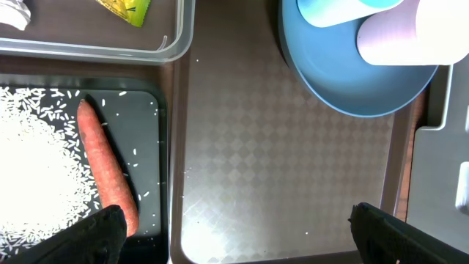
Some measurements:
Would a 300 mm advance of the TCP along its approach vector fall short of the orange carrot? (Y/N)
N
Q: lateral offset of the orange carrot from the end effector's fingertips. Roughly is fine. Tell me briefly.
Estimate: 113 mm left.
